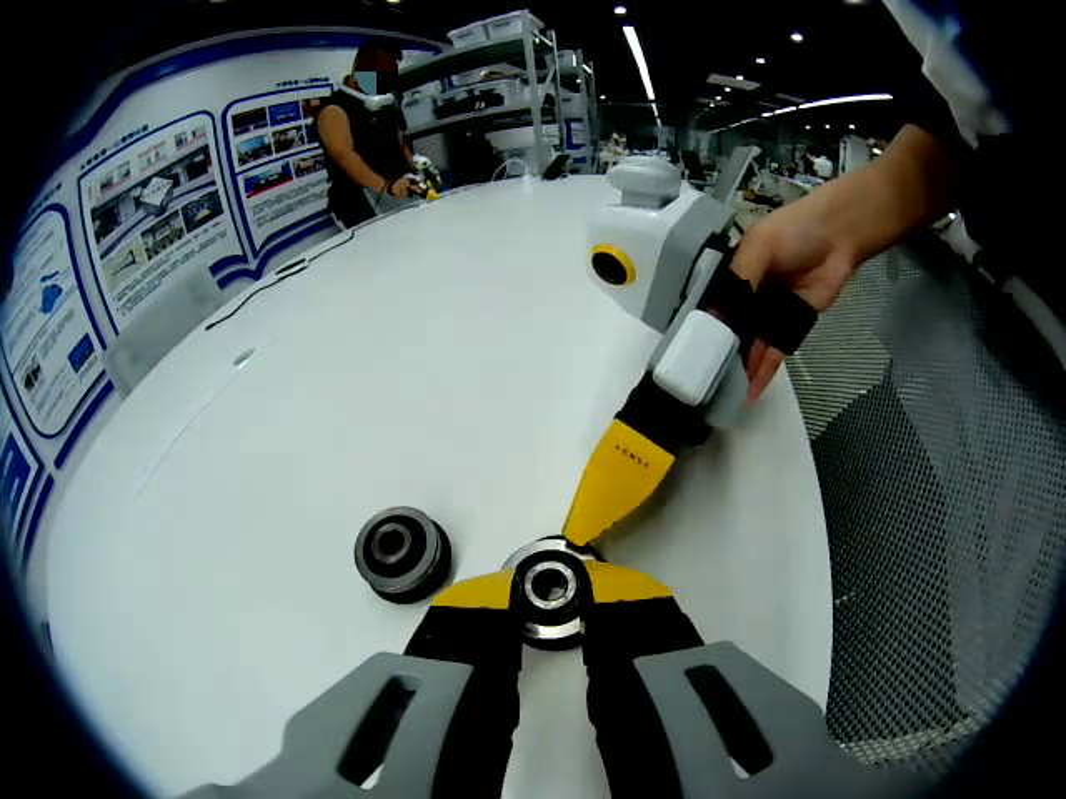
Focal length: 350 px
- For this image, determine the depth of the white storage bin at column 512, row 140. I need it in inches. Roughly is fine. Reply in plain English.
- Roughly 106 inches from the viewpoint.
